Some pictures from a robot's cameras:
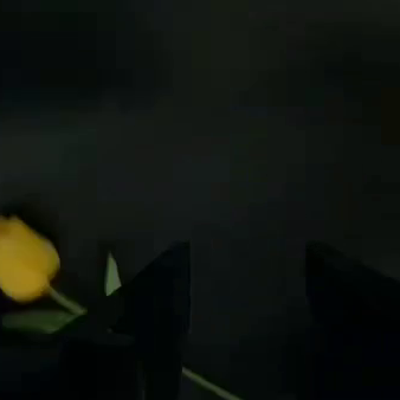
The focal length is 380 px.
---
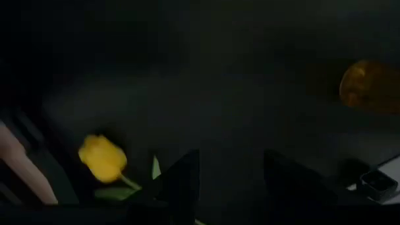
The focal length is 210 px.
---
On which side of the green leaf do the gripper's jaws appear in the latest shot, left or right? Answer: Right.
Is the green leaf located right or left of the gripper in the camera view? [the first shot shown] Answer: Left.
